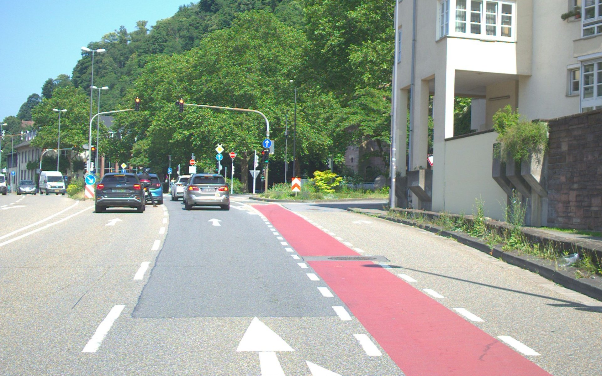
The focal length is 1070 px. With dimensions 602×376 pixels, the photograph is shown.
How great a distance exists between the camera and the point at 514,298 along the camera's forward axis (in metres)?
13.1

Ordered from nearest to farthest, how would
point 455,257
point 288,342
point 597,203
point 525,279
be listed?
1. point 288,342
2. point 525,279
3. point 455,257
4. point 597,203

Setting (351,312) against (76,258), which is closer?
(351,312)

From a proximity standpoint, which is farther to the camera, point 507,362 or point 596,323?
point 596,323

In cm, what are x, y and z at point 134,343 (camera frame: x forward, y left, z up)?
(941, 144, -139)

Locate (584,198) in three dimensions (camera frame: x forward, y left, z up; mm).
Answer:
(27507, -7319, -373)

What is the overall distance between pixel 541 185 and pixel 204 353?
22.3m

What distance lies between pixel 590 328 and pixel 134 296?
5.43 meters

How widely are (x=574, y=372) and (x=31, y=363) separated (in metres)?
4.22

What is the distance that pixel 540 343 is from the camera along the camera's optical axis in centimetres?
963

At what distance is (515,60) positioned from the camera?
40294 millimetres

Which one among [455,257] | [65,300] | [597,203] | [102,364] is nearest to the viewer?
[102,364]

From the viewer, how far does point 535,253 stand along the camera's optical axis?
1882 centimetres

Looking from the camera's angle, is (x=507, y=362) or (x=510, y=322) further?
(x=510, y=322)

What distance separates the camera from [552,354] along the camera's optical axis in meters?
9.06

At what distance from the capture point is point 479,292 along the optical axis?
13769 mm

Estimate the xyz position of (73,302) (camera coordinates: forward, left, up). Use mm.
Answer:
(12261, 2569, -1340)

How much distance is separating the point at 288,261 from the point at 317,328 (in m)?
7.93

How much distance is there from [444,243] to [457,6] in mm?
18314

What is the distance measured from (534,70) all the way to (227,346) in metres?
33.2

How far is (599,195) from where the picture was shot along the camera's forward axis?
26536 mm

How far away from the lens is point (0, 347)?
911cm

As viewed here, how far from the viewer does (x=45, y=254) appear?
63.5 feet
